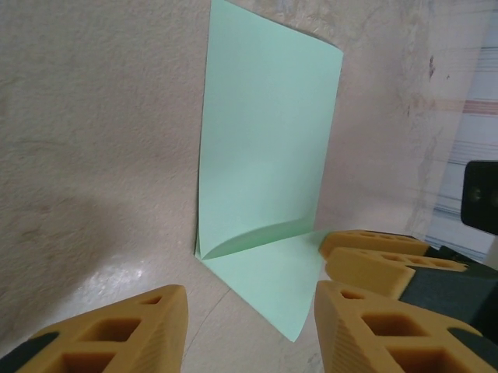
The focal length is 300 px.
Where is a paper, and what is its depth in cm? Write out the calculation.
Location: (264, 148)
Edge pixels: (256, 309), (276, 23)
Size in the image = sqrt((276 - 256)^2 + (309 - 23)^2) = 287 px
True size: about 14.9 cm
Distance from the camera = focal length * true size / size in the image = 300 * 14.9 / 287 = 15.6 cm
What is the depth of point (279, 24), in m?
0.13
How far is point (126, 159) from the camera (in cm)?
9.4
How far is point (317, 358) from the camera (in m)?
0.28
